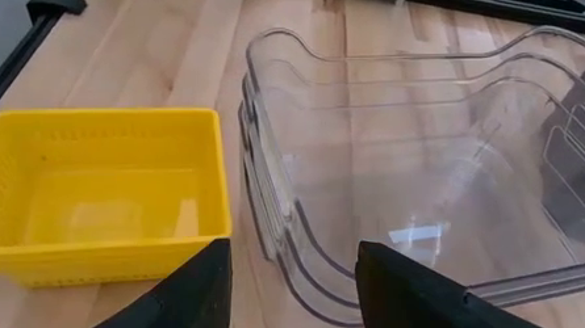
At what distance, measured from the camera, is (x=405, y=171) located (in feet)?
1.355

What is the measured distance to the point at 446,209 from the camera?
1.288 feet

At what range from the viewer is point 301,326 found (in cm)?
29.5

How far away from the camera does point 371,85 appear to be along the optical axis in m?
0.488

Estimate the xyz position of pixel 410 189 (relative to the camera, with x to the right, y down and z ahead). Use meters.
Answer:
(0.107, 0.024, 0.399)

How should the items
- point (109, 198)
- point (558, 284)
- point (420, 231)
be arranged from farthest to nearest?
1. point (420, 231)
2. point (109, 198)
3. point (558, 284)

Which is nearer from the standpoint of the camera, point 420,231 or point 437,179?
point 420,231

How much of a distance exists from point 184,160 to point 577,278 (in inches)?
10.83

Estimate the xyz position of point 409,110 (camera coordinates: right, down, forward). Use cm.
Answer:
(12.5, -5.7, 47.3)

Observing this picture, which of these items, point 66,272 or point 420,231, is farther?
point 420,231

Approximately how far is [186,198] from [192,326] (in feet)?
0.920

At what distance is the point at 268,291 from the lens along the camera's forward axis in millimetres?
306

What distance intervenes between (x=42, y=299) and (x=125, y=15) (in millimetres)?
350

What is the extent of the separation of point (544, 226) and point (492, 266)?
8.2 centimetres

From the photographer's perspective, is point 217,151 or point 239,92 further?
point 239,92

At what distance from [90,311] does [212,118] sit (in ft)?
0.518

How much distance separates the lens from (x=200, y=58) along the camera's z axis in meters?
0.465

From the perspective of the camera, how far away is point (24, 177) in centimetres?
29.2

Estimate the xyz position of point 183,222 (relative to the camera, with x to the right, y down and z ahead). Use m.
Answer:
(-0.084, 0.045, 0.320)

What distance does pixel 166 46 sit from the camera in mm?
468

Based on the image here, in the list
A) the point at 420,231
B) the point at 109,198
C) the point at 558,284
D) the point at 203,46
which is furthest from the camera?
the point at 203,46

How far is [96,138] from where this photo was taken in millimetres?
308

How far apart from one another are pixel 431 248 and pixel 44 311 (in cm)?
29.7
